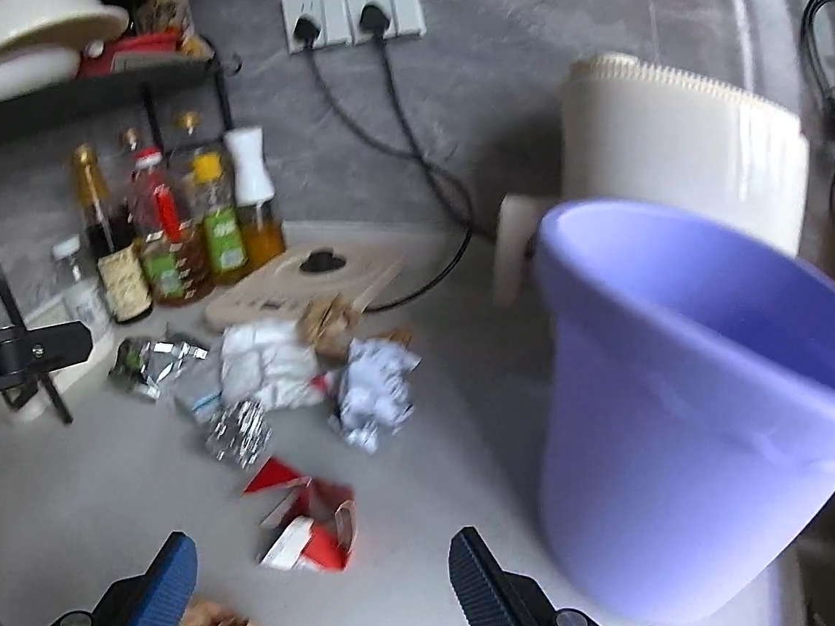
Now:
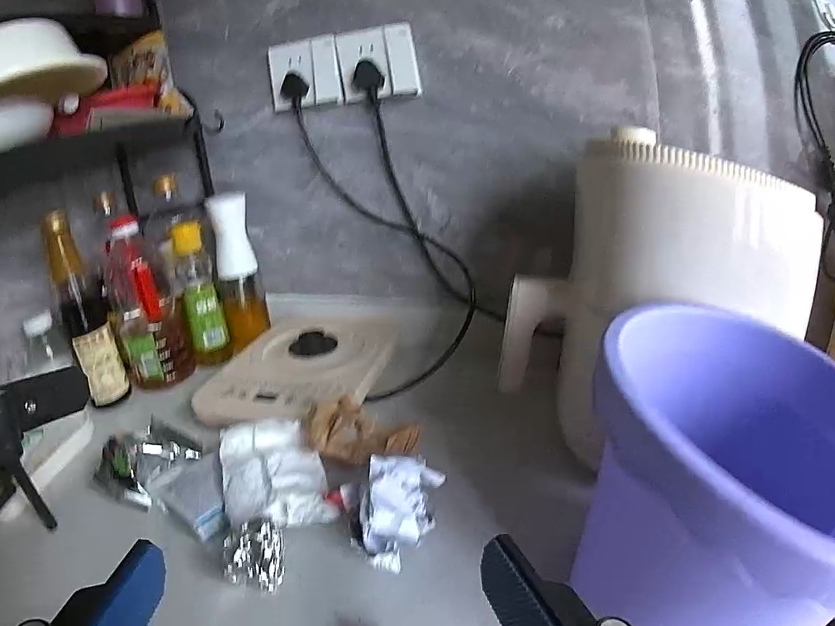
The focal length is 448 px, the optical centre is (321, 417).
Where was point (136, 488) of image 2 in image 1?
[146, 381]
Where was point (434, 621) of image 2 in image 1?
[403, 498]
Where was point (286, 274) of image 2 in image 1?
[302, 202]
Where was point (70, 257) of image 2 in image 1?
[97, 185]
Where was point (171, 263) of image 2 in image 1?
[192, 191]
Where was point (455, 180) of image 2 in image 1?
[457, 113]
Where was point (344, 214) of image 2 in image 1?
[355, 146]
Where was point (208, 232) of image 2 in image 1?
[227, 163]
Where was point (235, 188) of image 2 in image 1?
[253, 123]
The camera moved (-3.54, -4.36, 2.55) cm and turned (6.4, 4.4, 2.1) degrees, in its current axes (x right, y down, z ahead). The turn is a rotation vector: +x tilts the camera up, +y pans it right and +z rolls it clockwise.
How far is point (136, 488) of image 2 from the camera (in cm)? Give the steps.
Match in image 1: (146, 381)
Lens distortion: too large to triangulate
Depth ≈ 35.7 cm
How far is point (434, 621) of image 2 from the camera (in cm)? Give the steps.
Match in image 1: (403, 498)
Lens distortion: too large to triangulate
Depth ≈ 24.4 cm
